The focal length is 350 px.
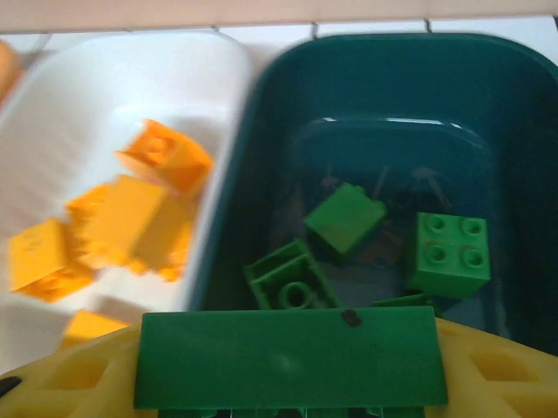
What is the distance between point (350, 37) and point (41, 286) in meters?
0.242

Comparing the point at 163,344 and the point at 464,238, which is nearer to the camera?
the point at 163,344

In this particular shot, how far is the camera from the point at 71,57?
249 millimetres

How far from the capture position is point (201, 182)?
0.227 m

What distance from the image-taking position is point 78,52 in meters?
0.250

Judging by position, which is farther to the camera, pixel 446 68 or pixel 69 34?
pixel 69 34

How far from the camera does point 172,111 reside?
28.0cm

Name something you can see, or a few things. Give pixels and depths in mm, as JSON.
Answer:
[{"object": "green brick", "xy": [288, 357], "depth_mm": 66}, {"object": "matching teal tray", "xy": [392, 70], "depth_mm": 218}]

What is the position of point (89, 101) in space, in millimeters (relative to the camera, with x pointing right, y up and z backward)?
(-148, 87, -268)

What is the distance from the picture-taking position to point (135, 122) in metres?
0.282

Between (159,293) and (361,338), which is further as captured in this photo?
(159,293)

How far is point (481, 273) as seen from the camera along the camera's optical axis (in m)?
0.156

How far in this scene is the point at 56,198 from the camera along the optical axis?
0.253m

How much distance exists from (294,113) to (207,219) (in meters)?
0.115

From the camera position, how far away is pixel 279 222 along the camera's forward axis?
0.224m

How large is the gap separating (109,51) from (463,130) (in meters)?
0.261

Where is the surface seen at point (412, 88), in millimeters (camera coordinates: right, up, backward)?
(88, 82, -225)

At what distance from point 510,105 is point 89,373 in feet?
0.782
